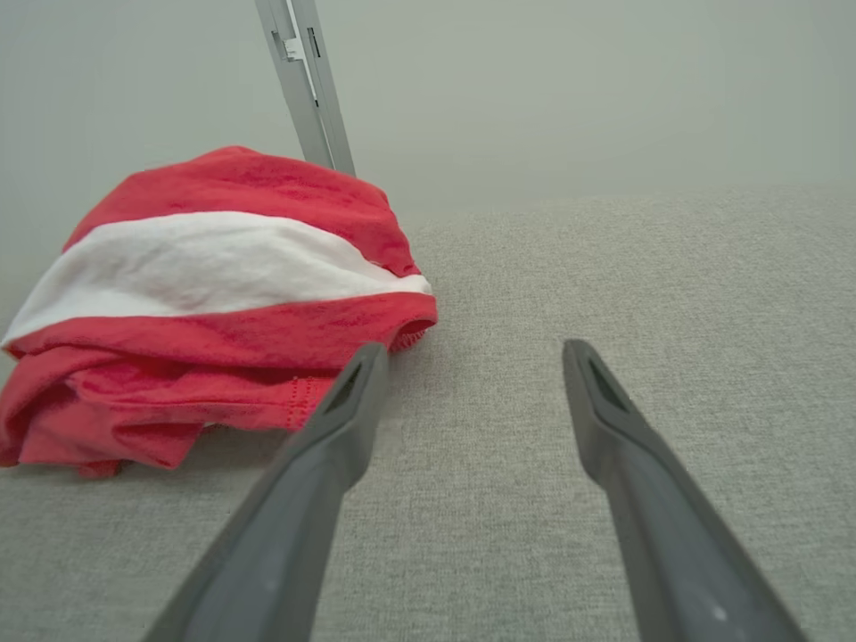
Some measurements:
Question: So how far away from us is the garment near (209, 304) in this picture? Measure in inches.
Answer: About 6.4 in.

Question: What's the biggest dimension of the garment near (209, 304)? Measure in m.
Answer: Roughly 0.166 m at its longest.

